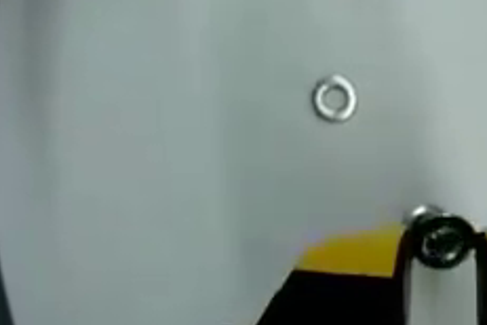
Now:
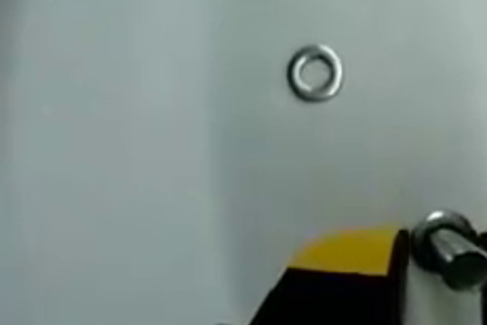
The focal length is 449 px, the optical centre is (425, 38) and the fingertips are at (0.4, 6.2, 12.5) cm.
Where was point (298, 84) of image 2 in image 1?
[321, 108]
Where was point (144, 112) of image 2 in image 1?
[180, 128]
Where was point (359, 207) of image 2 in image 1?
[366, 207]
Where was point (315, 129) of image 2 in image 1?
[331, 146]
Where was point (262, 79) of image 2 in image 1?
[284, 103]
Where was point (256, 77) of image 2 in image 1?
[277, 101]
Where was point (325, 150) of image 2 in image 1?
[339, 164]
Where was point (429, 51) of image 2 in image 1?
[425, 85]
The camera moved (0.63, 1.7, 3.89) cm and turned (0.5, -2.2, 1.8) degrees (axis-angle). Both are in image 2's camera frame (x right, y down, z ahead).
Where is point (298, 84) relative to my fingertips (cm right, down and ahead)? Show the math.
Match in image 1: (321, 108)
Lens distortion: small
Without the rotation = (321, 108) rotated by (-0.5, 2.2, -1.8) degrees = (341, 114)
Parallax in x = 341 - 298 = 43 px
Pixels from centre = 341 - 425 = -84 px
Depth = (focal length * move right - pixels from centre * move ahead) / parallax = (449 * 0.63 - (-84) * 3.89) / 43 = (282.87 - (-326.76)) / 43 = 609.63 / 43 = 14.2 cm
Right of the camera = (x - centre x) * depth / focal length = (298 - 425) * 14.2 / 449 = -4.0 cm
Down from the camera = (y - centre y) * depth / focal length = (84 - 38) * 14.2 / 449 = 1.5 cm
Offset = (right, down, depth) - fingertips = (-4.0, 1.5, 14.2) - (0.4, 6.2, 12.5) = (-4.4, -4.7, 1.7) cm
Is that point where the fingertips would close? no
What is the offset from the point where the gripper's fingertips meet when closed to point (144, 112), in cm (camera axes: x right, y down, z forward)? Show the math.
Match in image 1: (180, 128)
Lens distortion: too large to triangulate
Depth by eye ~ 13.9 cm
Right of the camera ~ -10.2 cm
Down from the camera ~ 2.7 cm
Offset = (right, down, depth) - fingertips = (-10.2, 2.7, 13.9) - (0.4, 6.2, 12.5) = (-10.6, -3.5, 1.4) cm
Is that point where the fingertips would close? no
